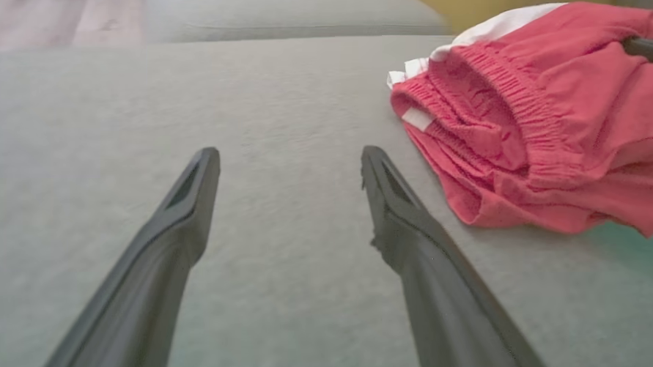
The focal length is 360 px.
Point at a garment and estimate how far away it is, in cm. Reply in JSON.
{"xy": [552, 120], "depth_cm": 18.7}
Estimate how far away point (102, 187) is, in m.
0.18
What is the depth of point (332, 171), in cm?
20.7
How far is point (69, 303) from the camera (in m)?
0.14
